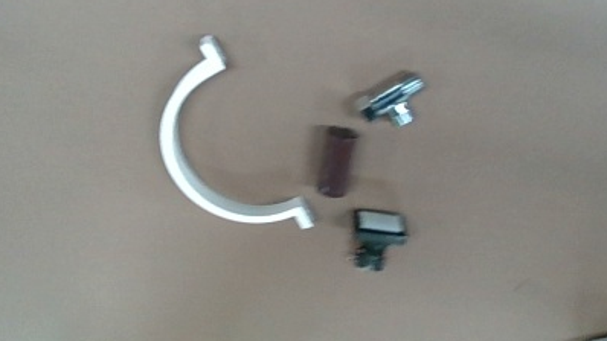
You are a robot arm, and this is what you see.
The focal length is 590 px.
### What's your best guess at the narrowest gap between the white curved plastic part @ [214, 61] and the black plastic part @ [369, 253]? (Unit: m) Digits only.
0.04

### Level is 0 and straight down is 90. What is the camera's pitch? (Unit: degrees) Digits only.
65

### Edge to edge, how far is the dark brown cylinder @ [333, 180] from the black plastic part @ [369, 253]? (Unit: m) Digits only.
0.03

